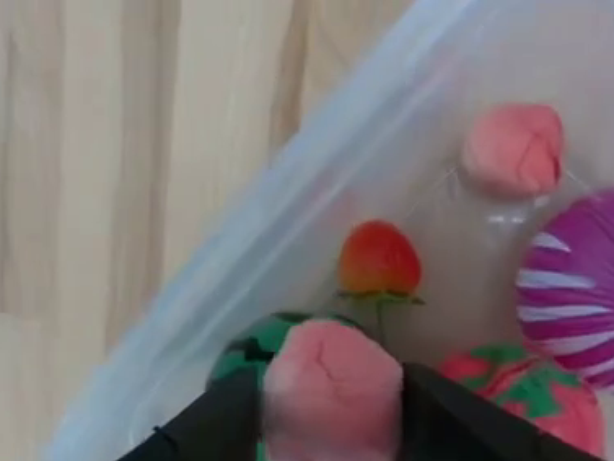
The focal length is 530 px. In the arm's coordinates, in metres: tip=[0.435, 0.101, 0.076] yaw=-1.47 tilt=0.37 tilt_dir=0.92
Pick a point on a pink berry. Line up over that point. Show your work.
Pink berry: pixel (515, 149)
Going straight down, the gripper lands at: (328, 385)
Offset right in the picture ≈ 0.041 m
Offset up in the picture ≈ 0.055 m
Picture right, in the arm's axes = (cos(yaw), sin(yaw)) = (cos(-1.47), sin(-1.47)) = (0.101, -0.995)
Picture up, in the arm's axes = (-sin(yaw), cos(yaw)) = (0.995, 0.101)
Move = offset right · picture right + offset up · picture up = 0.041 · (0.101, -0.995) + 0.055 · (0.995, 0.101) = (0.059, -0.035) m
Target = tip + move = (0.435, 0.101) + (0.059, -0.035) = (0.494, 0.066) m
Length of the move = √(0.059² + (-0.035)²) = 0.069 m
Already lined up (within 0.02 m)? 0.069 ≥ 0.02, so no
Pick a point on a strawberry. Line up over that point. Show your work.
Strawberry: pixel (381, 263)
Going straight down, the gripper lands at: (328, 385)
Offset right in the picture ≈ 0.006 m
Offset up in the picture ≈ 0.023 m
Picture right, in the arm's axes = (cos(yaw), sin(yaw)) = (cos(-1.47), sin(-1.47)) = (0.101, -0.995)
Picture up, in the arm's axes = (-sin(yaw), cos(yaw)) = (0.995, 0.101)
Move = offset right · picture right + offset up · picture up = 0.006 · (0.101, -0.995) + 0.023 · (0.995, 0.101) = (0.023, -0.004) m
Target = tip + move = (0.435, 0.101) + (0.023, -0.004) = (0.458, 0.097) m
Length of the move = √(0.023² + (-0.004)²) = 0.023 m
Already lined up (within 0.02 m)? 0.023 ≥ 0.02, so no
